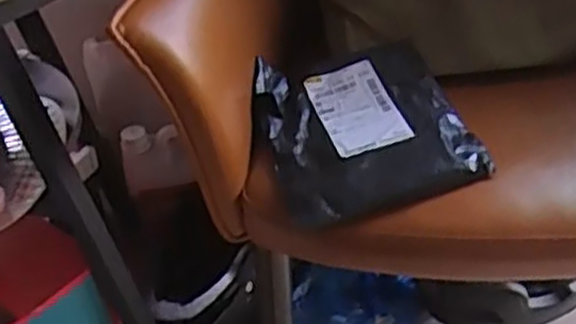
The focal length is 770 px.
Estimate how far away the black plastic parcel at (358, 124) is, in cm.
75.9
